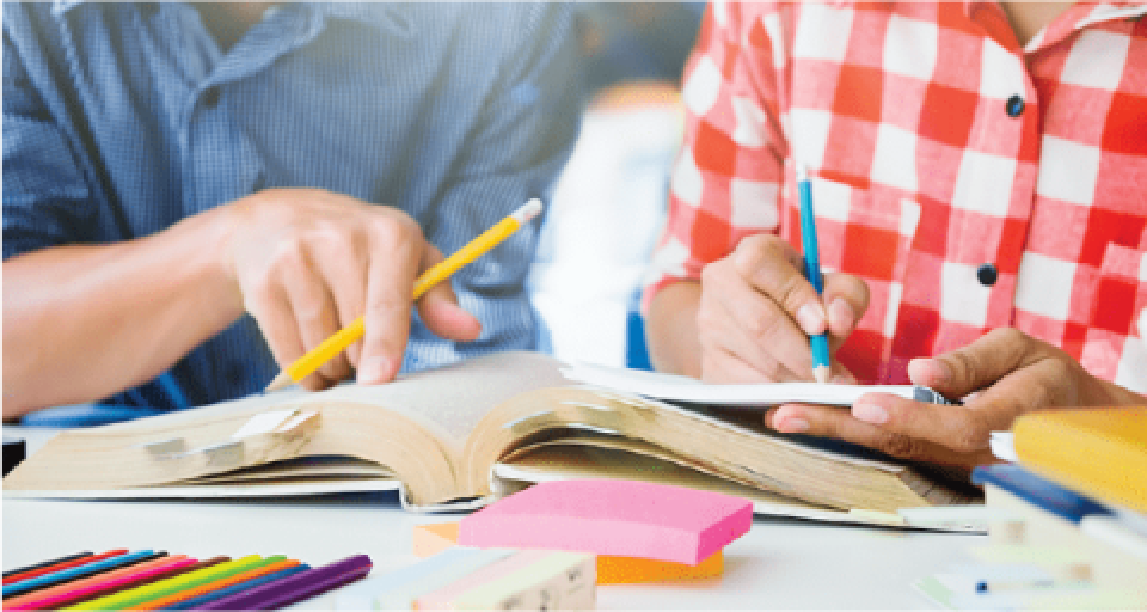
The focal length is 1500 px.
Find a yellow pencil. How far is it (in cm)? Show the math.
Pixel: (419, 292)
Opposite edges: (266, 390), (541, 202)
Span in pixels = sqrt((541 - 266)**2 + (390 - 202)**2) = 333 px
Actual span ~ 16.5 cm
Distance from the camera = focal length * actual span / span in pixels = 1500 * 16.5 / 333 = 74.3 cm
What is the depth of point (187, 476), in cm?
63.2
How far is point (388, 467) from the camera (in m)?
0.623
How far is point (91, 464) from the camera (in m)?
0.650
